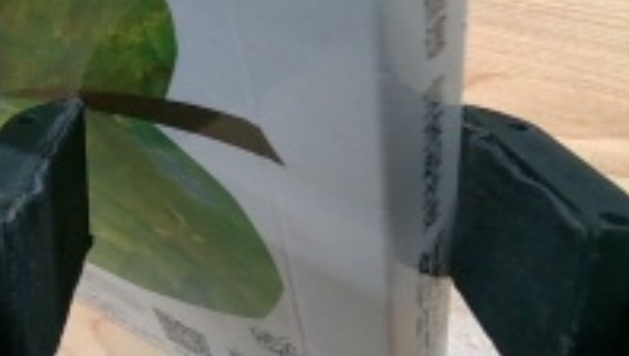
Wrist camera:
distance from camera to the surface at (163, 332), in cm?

15.7 cm

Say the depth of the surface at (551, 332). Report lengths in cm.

8.4 cm

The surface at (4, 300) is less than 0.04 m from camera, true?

No

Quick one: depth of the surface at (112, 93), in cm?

9.1 cm

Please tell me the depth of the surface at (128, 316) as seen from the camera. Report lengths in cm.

16.2 cm

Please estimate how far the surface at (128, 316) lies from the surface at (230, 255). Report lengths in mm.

69 mm

